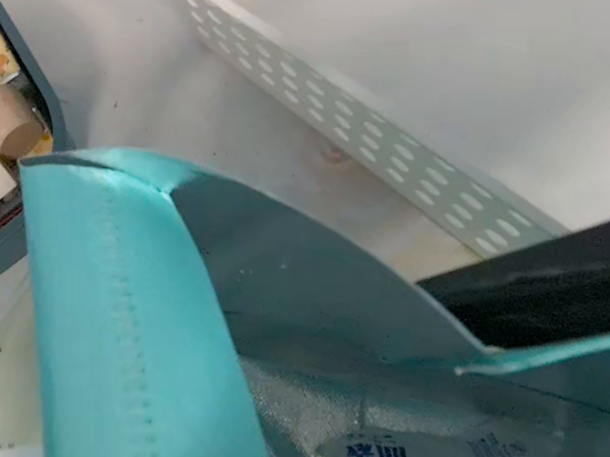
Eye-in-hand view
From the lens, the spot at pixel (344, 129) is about thirty-two centimetres away.
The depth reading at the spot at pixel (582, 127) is thirty-five centimetres.
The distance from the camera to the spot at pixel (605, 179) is thirty-five centimetres.
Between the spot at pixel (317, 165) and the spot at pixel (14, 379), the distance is twenty centimetres.
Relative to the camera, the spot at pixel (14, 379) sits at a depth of thirty-two centimetres.
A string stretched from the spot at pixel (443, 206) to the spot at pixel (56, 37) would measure twenty-four centimetres.
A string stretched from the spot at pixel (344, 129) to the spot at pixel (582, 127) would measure eleven centimetres.
